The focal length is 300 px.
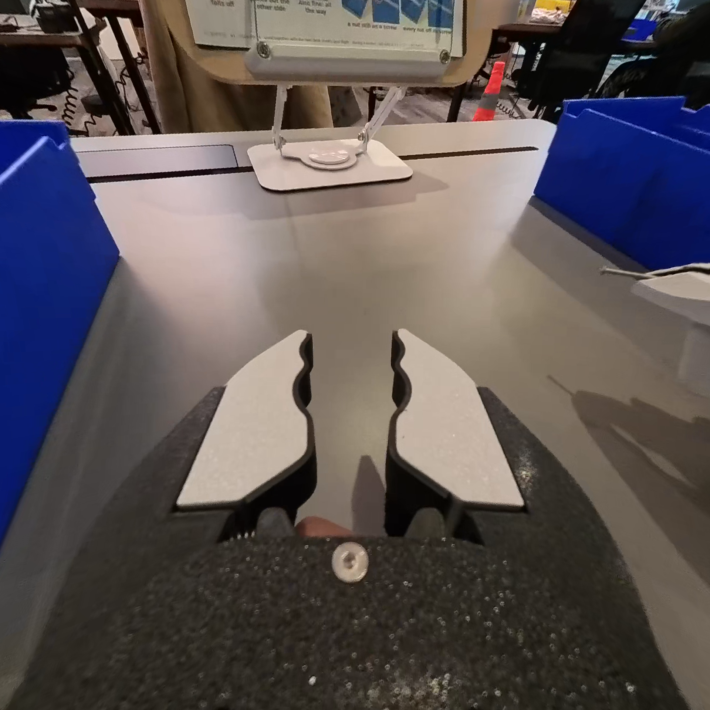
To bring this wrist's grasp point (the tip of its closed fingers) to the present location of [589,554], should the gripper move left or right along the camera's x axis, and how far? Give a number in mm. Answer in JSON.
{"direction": "right", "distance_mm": 43}

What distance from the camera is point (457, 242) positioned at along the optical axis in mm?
337

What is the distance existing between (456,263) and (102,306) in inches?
12.82

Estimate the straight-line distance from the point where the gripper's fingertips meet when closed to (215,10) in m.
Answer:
0.343

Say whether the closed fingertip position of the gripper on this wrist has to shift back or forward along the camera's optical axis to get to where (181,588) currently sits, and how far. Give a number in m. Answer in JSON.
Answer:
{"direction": "back", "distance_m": 0.097}

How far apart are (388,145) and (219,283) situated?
1.415ft

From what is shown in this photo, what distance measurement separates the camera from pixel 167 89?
3.572 feet

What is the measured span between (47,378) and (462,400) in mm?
238

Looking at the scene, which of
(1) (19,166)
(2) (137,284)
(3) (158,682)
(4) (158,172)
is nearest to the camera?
(3) (158,682)

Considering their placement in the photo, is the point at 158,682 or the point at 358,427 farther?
the point at 358,427

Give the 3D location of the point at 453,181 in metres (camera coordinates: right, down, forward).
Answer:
(0.146, -0.260, 0.444)

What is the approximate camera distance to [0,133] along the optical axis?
0.214 m

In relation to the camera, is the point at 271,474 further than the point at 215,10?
No

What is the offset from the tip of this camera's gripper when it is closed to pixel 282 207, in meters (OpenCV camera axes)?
(-0.088, -0.172, 0.223)

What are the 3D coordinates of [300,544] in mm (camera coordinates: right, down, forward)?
(-9, 33, 51)

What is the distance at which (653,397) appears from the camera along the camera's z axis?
219mm

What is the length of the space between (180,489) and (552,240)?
42.5 cm

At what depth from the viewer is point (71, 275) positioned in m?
0.211

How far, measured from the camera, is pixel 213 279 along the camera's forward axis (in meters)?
0.275

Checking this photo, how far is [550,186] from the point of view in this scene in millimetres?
399

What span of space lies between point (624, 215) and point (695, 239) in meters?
0.070

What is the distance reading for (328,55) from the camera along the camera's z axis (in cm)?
28.4

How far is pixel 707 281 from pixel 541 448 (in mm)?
161

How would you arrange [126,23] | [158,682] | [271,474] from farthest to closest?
[126,23] > [271,474] > [158,682]

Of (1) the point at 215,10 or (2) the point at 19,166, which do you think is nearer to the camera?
(2) the point at 19,166

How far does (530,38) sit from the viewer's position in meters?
2.054

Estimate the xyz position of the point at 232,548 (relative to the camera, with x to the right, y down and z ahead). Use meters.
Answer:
(-0.021, 0.033, 0.051)
